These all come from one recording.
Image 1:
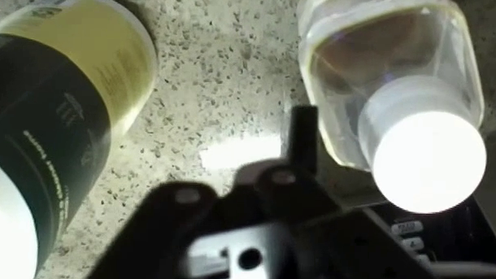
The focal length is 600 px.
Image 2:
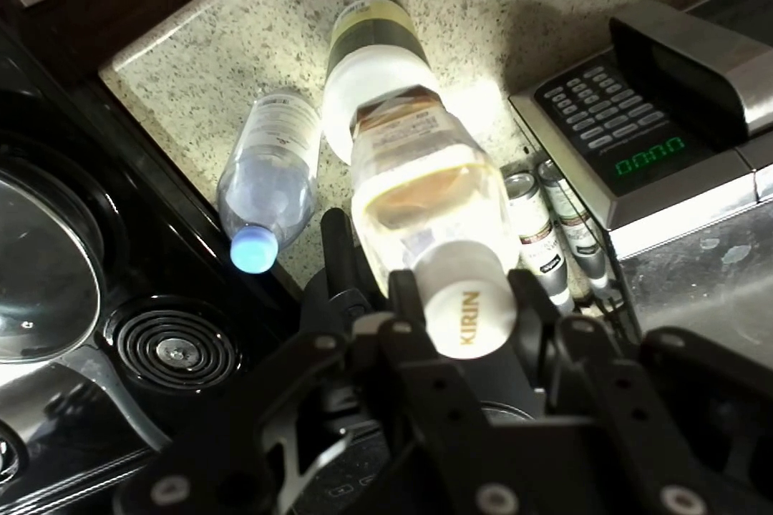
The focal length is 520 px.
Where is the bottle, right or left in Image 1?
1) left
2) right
2) right
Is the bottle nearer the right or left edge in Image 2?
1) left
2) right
1) left
